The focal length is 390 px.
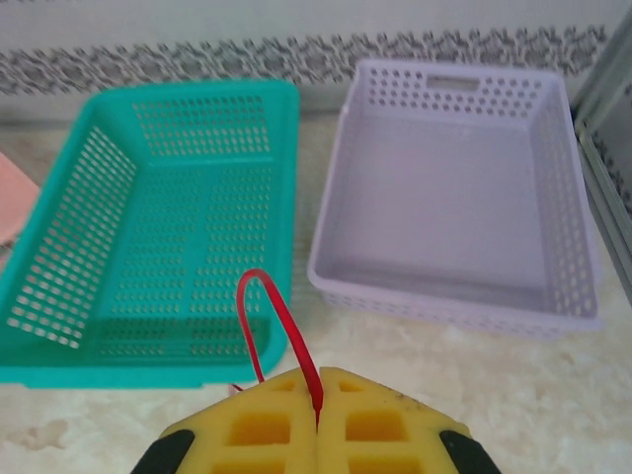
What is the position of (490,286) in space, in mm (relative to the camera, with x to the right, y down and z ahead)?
(188, 49, 419)

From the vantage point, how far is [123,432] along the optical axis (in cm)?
36.9

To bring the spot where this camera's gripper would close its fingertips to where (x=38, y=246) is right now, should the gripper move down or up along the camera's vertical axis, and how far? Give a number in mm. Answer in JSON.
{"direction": "up", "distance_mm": 30}

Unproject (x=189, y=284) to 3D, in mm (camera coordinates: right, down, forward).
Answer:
(-145, 50, 443)

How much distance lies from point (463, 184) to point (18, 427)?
556mm

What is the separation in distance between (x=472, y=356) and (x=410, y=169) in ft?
0.81

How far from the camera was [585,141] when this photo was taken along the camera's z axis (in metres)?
0.55

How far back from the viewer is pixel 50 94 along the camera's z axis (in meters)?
0.60

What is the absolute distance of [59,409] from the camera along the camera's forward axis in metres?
0.38

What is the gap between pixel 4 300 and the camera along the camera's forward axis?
13.13 inches

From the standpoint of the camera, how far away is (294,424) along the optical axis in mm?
67

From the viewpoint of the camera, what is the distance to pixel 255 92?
469 mm

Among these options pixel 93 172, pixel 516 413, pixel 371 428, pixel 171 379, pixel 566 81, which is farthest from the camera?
pixel 566 81

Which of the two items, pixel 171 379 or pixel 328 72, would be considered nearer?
pixel 171 379

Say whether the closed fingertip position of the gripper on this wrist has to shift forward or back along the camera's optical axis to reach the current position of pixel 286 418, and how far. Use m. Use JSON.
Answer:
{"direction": "back", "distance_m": 0.024}

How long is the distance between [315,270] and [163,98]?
298 millimetres

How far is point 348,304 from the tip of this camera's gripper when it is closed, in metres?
0.31

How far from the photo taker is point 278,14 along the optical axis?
488mm

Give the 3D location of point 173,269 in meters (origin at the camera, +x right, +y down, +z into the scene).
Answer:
(-0.168, 0.033, 0.455)

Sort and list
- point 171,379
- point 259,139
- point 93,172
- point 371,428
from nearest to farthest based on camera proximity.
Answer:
point 371,428 → point 171,379 → point 93,172 → point 259,139

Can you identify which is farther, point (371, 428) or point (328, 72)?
point (328, 72)

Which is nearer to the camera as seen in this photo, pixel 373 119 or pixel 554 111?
pixel 554 111

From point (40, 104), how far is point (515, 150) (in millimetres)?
720

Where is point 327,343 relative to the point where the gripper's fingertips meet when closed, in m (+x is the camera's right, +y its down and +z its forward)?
(0.011, 0.070, 0.309)

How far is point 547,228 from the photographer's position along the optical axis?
1.429 ft

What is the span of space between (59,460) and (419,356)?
14.01 inches

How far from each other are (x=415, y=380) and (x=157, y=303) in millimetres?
288
